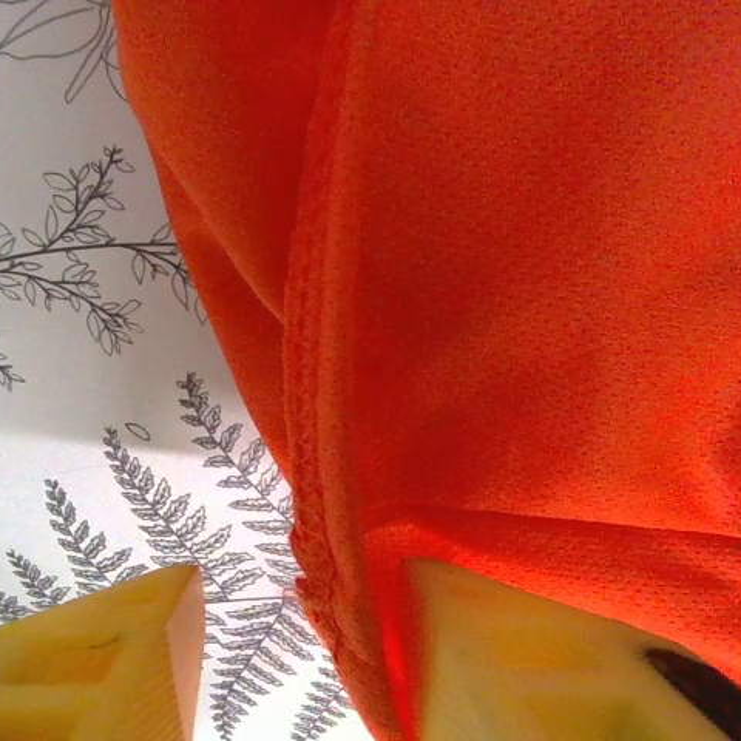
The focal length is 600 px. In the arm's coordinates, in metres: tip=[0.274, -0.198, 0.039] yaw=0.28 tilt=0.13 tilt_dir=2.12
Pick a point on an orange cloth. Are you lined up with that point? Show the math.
Orange cloth: at (477, 227)
Where the gripper would land: (301, 581)
Error right in the picture ≈ 0.026 m
Error up in the picture ≈ 0.054 m
Picture right, in the arm's axes = (cos(yaw), sin(yaw)) = (cos(0.28), sin(0.28)) = (0.961, 0.276)
Picture up, in the arm's axes = (-sin(yaw), cos(yaw)) = (-0.276, 0.961)
Move = error right * picture right + error up * picture up = 0.026 * (0.961, 0.276) + 0.054 * (-0.276, 0.961) = (0.010, 0.059) m
New position = tip + move = (0.274, -0.198) + (0.010, 0.059) = (0.284, -0.139) m
Length of the move = sqrt(0.010^2 + 0.059^2) = 0.060 m
Lined up (within 0.02 m)? 0.060 >= 0.02, so no
